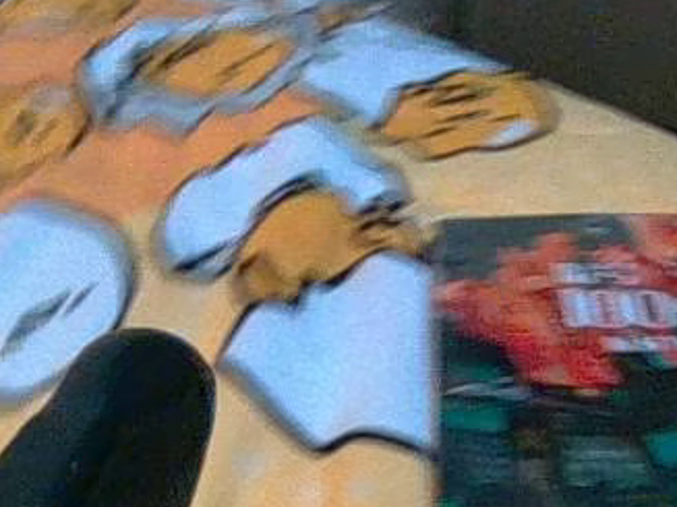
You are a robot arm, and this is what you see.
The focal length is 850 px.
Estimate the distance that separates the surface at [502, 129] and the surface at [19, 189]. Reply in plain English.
The Euclidean distance from the surface at [502, 129] to the surface at [19, 189] measures 0.267 m.
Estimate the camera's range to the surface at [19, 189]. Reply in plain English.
The camera depth at the surface at [19, 189] is 0.460 m.
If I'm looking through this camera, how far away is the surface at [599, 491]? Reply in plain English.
From the lens, the surface at [599, 491] is about 0.260 m away.
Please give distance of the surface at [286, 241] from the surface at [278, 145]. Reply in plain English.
The distance from the surface at [286, 241] to the surface at [278, 145] is 0.101 m.
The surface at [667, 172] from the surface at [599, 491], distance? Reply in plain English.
The distance separating the surface at [667, 172] and the surface at [599, 491] is roughly 0.235 m.
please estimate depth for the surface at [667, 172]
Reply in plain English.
The estimated depth of the surface at [667, 172] from the camera is 0.440 m.
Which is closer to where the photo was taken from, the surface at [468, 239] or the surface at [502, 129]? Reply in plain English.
In the depth comparison of the surface at [468, 239] and the surface at [502, 129], the closer one is the surface at [468, 239].
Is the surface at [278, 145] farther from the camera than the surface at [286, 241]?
yes
